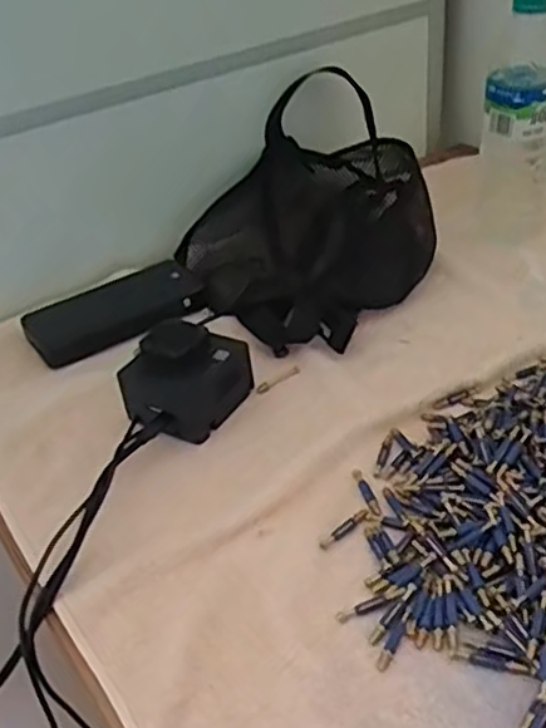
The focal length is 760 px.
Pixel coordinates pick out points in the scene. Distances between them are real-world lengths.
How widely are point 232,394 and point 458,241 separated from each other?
11.61 inches

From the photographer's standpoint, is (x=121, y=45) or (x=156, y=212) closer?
(x=121, y=45)

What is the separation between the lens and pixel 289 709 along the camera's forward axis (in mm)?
377

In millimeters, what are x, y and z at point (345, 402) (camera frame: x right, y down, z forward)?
(54, 29, 564)

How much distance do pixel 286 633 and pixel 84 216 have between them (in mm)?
578

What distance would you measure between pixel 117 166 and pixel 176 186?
0.307ft

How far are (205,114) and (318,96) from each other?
119mm

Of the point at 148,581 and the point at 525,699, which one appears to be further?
the point at 148,581

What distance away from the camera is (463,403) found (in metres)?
0.554

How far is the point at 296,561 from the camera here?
0.456 meters

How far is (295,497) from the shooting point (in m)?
0.493

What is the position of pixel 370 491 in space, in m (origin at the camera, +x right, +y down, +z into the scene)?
(0.064, 0.084, 0.494)

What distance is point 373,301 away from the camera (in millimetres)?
657

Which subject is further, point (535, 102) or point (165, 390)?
point (535, 102)

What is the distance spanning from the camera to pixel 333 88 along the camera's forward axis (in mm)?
782

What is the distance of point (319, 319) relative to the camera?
62.1cm

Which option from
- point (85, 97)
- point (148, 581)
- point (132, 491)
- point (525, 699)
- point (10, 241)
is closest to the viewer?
point (525, 699)

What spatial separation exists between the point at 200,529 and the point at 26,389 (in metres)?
0.238

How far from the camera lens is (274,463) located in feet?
1.682

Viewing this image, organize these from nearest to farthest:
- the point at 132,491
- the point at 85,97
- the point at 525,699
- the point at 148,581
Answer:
the point at 525,699
the point at 148,581
the point at 132,491
the point at 85,97

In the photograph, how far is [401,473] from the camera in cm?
50.3

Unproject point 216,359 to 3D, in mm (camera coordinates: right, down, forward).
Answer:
(-41, -3, 560)

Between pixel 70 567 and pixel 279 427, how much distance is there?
0.174 meters
